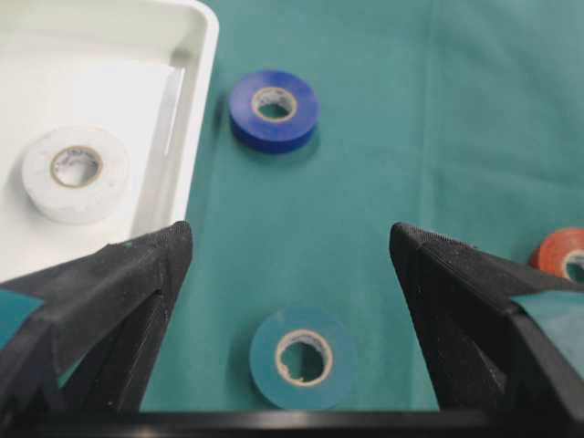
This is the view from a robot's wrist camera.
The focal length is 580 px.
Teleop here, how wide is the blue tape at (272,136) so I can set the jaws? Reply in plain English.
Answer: It's about 0.072 m across.
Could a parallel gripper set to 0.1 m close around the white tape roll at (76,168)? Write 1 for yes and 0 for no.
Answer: 1
